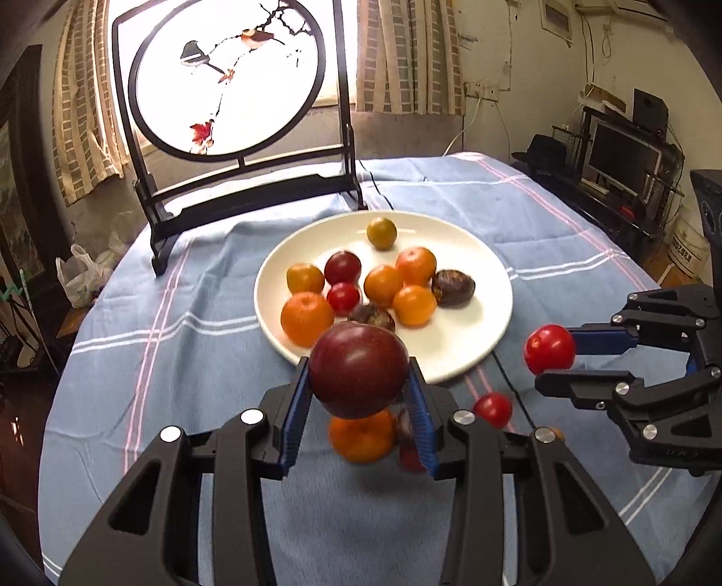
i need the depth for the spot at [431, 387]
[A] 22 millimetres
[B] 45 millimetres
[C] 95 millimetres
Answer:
[C] 95 millimetres
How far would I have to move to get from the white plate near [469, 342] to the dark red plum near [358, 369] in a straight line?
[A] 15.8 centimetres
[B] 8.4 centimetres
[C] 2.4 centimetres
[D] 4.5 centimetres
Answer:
[A] 15.8 centimetres
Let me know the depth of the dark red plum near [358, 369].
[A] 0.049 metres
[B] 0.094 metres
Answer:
[B] 0.094 metres
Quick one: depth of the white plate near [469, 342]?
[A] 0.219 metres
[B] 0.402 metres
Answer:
[A] 0.219 metres
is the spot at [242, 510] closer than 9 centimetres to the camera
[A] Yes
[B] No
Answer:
[A] Yes
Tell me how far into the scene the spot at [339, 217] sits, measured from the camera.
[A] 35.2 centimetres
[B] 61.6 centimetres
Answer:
[A] 35.2 centimetres
